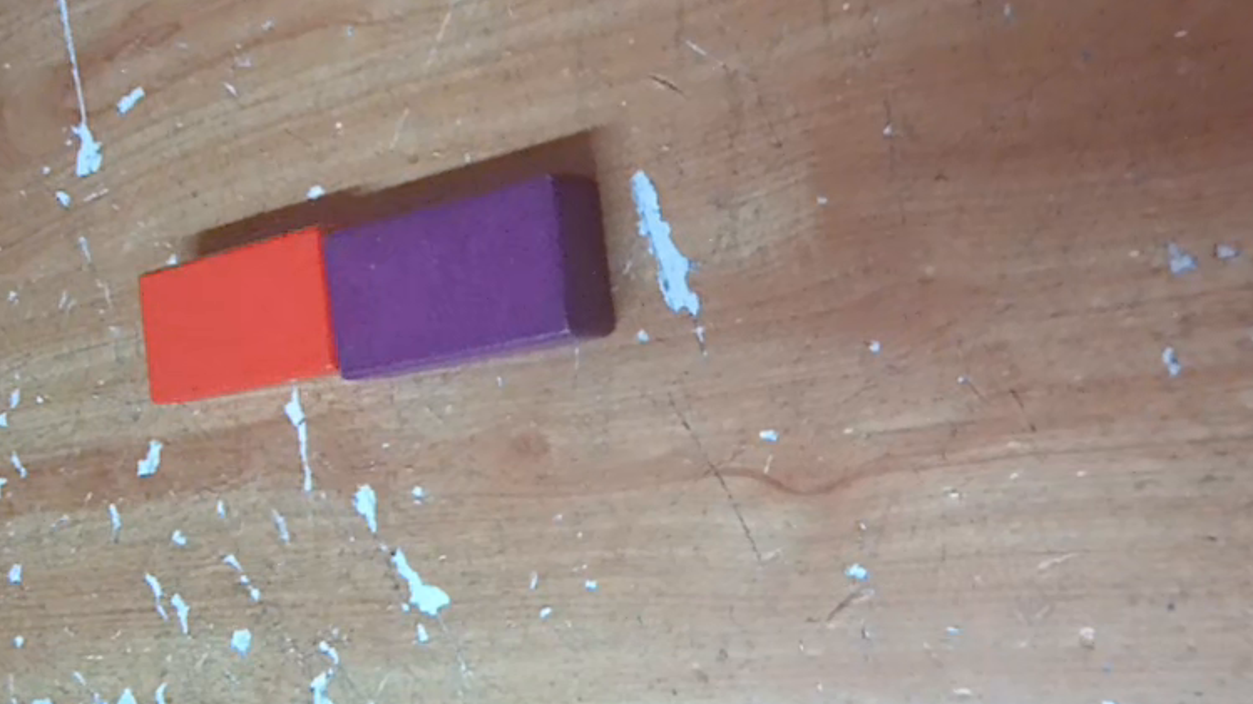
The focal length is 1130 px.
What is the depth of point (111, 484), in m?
0.288
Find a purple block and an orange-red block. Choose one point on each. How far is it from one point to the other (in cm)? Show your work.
Purple block: at (480, 276), depth ≈ 21.5 cm
Orange-red block: at (235, 311), depth ≈ 24.6 cm
Offset in the image plane ≈ 6.1 cm
Depth offset = 24.6 - 21.5 = 3.1 cm
Distance = √(offset in the image plane² + depth offset²) = √(6.1² + 3.1²) = 6.8 cm
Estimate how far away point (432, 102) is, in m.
0.239
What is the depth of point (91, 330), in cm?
29.1
